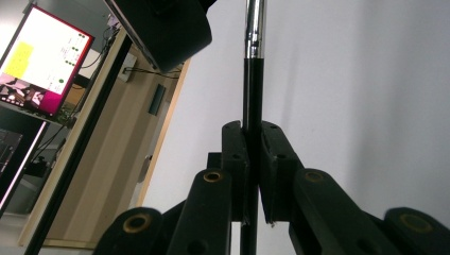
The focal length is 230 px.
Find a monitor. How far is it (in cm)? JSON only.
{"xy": [42, 58], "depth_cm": 145.0}
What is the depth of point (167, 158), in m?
0.381
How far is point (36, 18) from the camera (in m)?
1.422
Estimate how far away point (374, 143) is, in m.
0.138
